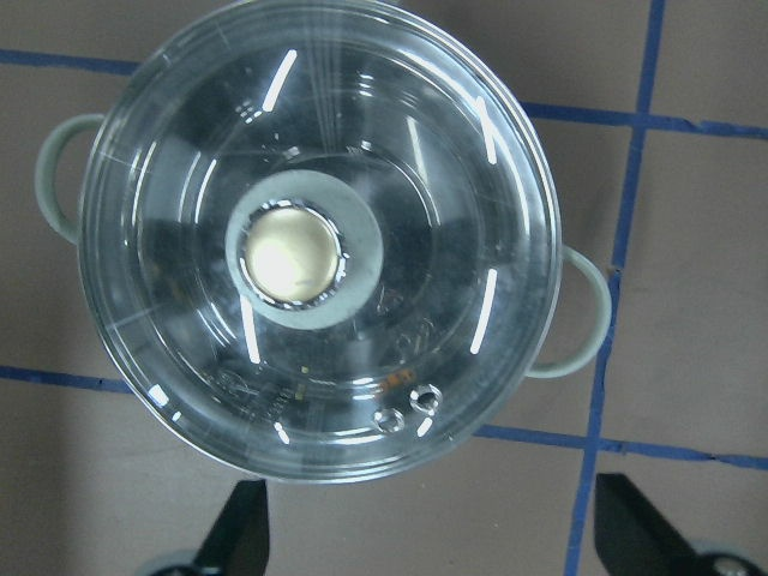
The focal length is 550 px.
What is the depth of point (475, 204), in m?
0.321
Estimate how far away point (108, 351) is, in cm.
28.7
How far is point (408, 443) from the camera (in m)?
0.293
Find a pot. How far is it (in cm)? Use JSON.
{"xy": [316, 231], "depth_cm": 21.8}
